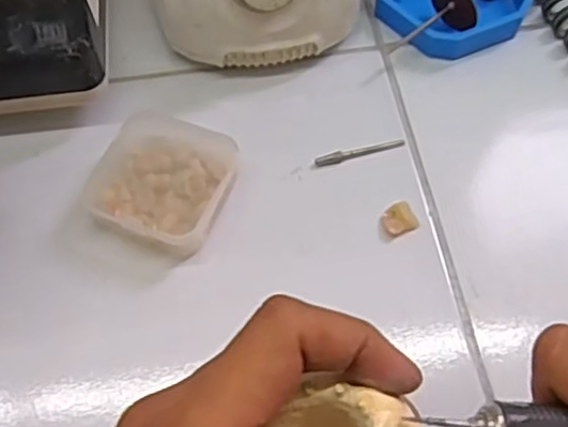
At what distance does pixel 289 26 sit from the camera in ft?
1.05

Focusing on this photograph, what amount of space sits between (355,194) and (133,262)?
104 mm

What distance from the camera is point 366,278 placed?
300 millimetres

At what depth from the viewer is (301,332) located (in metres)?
0.20

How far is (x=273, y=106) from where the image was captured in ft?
1.10

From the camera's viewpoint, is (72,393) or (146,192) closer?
(72,393)

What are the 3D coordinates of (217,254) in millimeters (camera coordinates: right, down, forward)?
(-29, 17, 303)

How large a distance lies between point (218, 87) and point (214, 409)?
0.19 m

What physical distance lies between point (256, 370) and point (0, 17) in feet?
0.61

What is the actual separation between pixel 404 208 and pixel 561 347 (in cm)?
10.1

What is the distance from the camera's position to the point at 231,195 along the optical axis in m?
0.31

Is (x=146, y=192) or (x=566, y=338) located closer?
(x=566, y=338)

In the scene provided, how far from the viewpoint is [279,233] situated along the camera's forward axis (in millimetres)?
308

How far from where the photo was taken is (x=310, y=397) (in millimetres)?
222

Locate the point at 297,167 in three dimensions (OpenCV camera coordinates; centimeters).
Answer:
(0.6, -2.2, 32.0)

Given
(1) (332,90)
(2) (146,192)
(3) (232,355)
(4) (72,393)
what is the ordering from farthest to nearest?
(1) (332,90) → (2) (146,192) → (4) (72,393) → (3) (232,355)

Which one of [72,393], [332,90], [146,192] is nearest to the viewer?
[72,393]

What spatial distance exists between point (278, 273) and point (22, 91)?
0.14 meters

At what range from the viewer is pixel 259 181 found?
0.32m

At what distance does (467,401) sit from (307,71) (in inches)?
6.71

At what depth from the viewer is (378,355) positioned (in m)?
0.22

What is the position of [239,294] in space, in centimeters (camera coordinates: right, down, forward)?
(-1.9, 3.4, 29.6)
